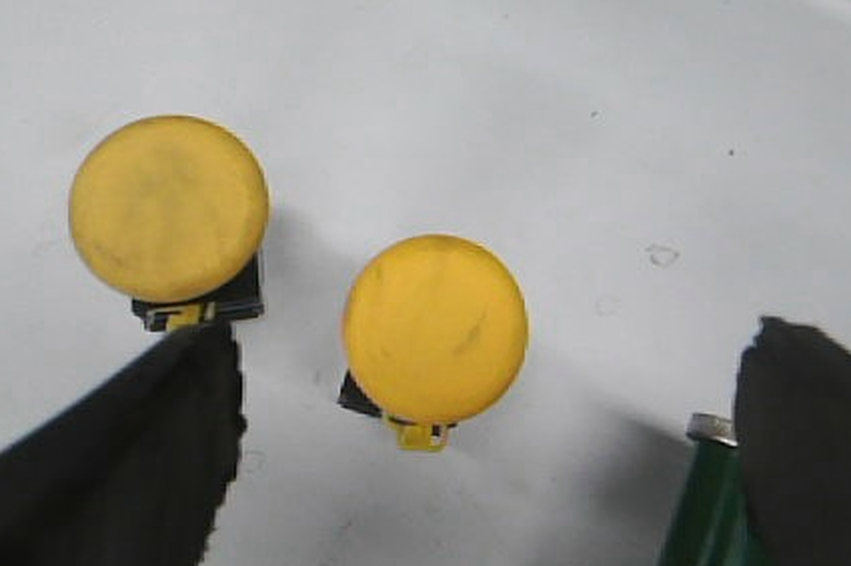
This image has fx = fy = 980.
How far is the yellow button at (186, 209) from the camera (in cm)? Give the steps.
Actual span ≈ 3.7 cm
Edge pixels: (71, 209), (269, 209)
Span in the image = 269 - 71 = 198 px
Distance = focal length * actual span / span in the image = 980 * 3.7 / 198 = 18.3 cm
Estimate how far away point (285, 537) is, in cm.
25.0
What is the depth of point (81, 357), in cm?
25.4
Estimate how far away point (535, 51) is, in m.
0.299
